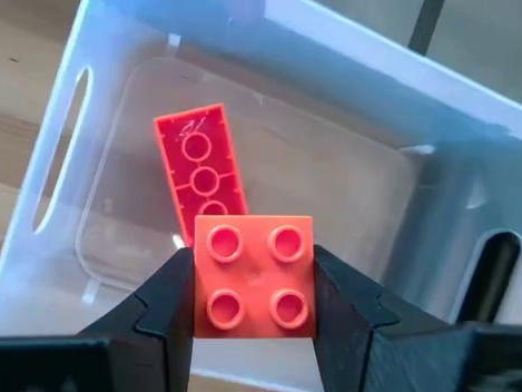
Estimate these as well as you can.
Tell me the width of the orange block at (254,301) in the real world. Give it in inches.
-> 1 in
i need the depth for the orange block at (254,301)
(a) 7 in
(b) 4 in
-> (b)
